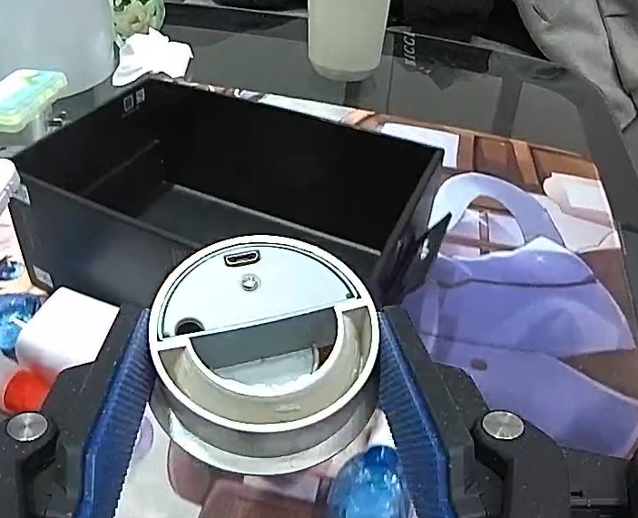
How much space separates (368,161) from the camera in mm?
274

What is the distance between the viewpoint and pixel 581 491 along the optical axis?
0.236ft

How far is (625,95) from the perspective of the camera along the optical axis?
0.780m

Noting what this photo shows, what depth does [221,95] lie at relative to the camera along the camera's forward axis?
0.286 meters

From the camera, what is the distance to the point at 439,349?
0.845ft

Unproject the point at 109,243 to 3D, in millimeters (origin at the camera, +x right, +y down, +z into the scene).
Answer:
(-82, -5, 209)

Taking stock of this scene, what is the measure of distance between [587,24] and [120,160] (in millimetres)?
811

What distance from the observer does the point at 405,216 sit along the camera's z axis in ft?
0.696

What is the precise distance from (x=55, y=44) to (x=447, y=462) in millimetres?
473

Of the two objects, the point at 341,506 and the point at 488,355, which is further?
the point at 488,355

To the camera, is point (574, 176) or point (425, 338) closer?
point (425, 338)

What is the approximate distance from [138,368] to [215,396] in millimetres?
16

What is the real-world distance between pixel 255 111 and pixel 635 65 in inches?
29.81

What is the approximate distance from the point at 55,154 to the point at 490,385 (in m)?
0.234

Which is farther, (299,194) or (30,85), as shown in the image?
(30,85)

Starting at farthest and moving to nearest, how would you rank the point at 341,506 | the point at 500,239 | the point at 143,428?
the point at 500,239
the point at 143,428
the point at 341,506

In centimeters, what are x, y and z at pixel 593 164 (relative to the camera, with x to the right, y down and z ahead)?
(22.6, -6.9, 41.1)

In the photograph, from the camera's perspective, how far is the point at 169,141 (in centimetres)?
32.1

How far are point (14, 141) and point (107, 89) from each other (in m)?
0.126

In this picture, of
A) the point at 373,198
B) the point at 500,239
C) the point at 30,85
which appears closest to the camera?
the point at 373,198

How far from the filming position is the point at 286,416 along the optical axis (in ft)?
0.351

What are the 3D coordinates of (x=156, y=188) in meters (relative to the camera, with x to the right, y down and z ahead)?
(-0.100, -0.043, 0.332)

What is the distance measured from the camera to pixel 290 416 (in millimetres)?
107
